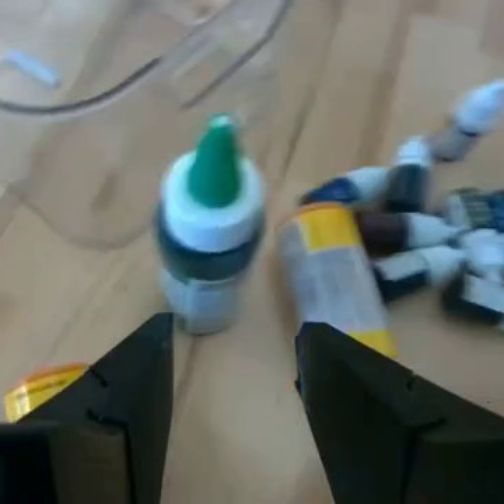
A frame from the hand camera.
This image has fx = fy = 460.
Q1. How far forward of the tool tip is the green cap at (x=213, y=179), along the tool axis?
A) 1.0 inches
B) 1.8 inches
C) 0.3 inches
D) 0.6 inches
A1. A

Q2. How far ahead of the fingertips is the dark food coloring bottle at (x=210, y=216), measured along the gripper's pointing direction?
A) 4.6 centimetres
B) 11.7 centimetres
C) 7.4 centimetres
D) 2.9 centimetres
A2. D

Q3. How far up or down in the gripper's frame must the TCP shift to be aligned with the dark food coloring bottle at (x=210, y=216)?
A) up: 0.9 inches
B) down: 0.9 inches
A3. A

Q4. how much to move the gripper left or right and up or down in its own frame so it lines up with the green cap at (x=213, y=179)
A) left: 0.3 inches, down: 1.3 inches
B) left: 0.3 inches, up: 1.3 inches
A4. B

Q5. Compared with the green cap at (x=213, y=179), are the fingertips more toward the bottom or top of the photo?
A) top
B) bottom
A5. B

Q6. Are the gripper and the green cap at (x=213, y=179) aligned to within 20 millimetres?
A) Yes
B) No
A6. B

